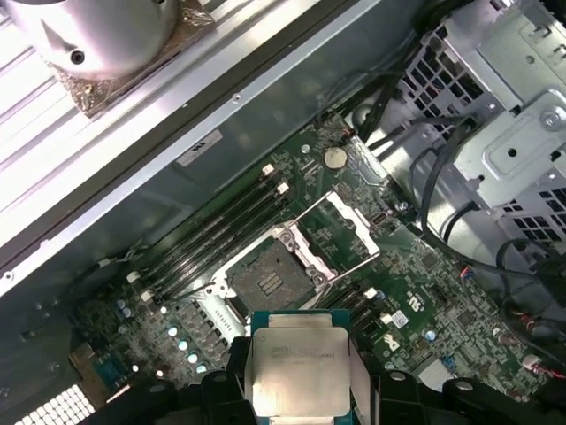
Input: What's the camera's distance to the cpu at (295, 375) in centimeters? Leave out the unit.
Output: 15.5
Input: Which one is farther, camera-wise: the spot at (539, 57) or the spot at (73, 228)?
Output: spot at (539, 57)
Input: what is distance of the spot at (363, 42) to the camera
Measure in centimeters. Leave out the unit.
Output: 23.9
